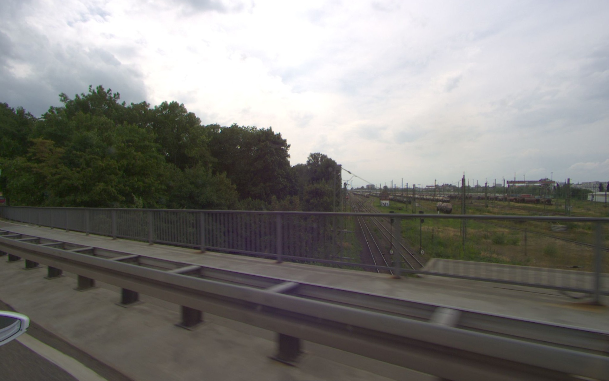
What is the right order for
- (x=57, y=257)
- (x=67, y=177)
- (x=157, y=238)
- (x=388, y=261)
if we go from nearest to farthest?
(x=57, y=257)
(x=157, y=238)
(x=67, y=177)
(x=388, y=261)

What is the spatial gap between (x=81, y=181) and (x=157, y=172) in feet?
26.3

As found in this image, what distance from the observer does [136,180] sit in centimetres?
2624

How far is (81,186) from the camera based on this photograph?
21.9 m

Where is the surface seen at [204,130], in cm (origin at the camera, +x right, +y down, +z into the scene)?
(-1763, -1115, 5453)

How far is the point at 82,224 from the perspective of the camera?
12.1m

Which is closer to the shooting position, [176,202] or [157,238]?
[157,238]

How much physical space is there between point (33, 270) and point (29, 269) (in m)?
0.19

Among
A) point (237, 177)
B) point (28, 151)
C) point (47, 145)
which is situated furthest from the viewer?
point (237, 177)

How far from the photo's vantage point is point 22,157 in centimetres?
2503

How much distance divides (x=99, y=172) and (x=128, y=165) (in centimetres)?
242

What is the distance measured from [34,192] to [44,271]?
3189cm

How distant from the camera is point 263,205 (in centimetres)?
5025

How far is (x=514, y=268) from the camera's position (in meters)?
34.4

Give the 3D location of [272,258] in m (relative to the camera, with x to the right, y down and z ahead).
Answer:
(-2.58, 4.71, 24.55)

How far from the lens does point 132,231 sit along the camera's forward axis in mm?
9440

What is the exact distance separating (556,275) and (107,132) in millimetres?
50464

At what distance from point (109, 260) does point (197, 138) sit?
4678cm

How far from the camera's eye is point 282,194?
186 feet

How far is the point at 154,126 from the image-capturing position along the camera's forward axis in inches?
2147

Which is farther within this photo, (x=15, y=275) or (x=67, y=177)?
(x=67, y=177)

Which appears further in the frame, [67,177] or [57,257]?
[67,177]

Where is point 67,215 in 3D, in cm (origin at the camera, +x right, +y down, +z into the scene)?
(-1014, 79, 1327)
